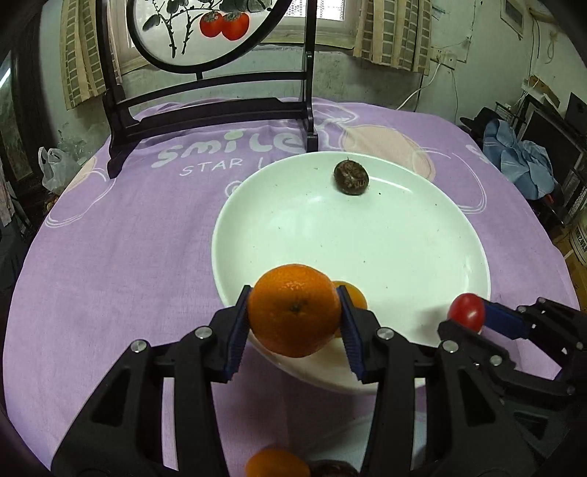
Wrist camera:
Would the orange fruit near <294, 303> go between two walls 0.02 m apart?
no

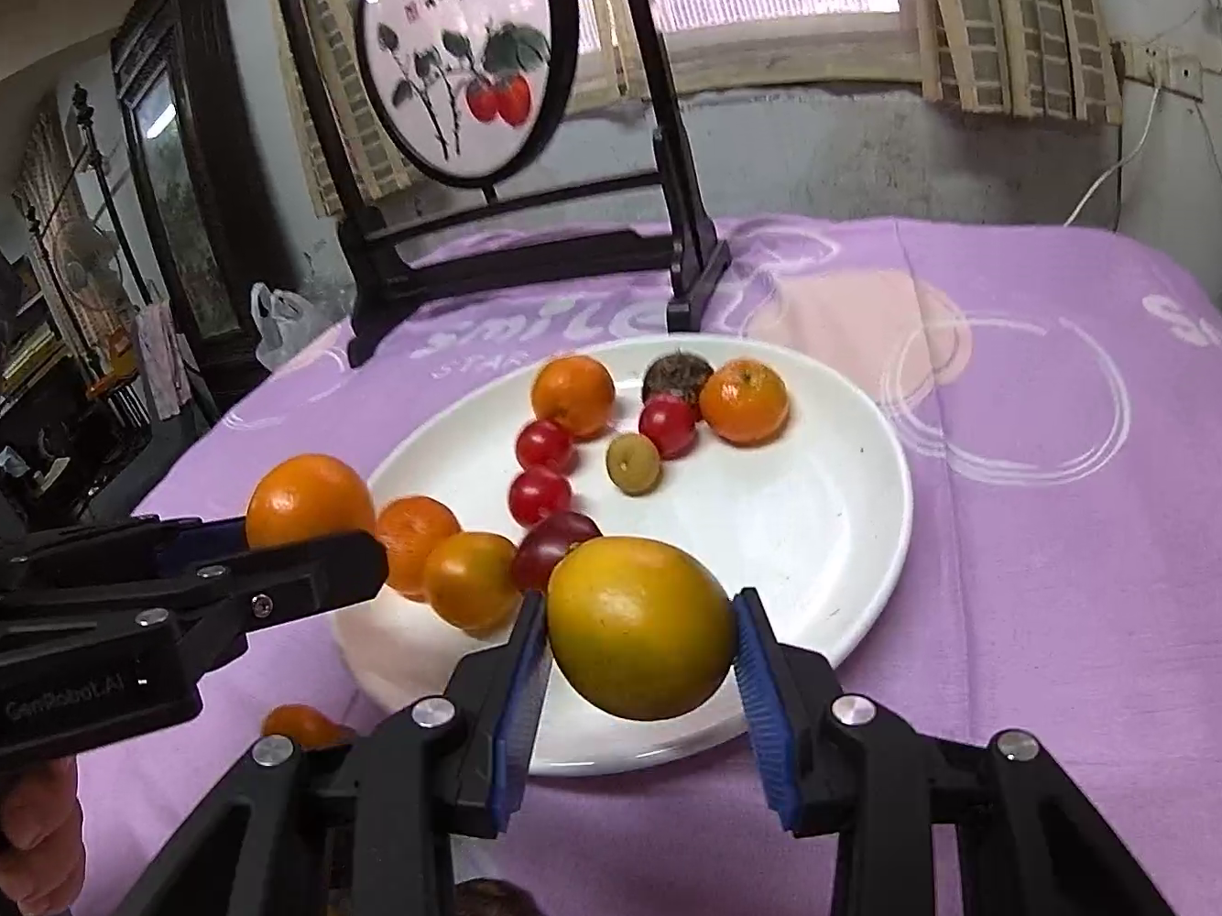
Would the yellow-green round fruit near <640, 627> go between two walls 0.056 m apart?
yes

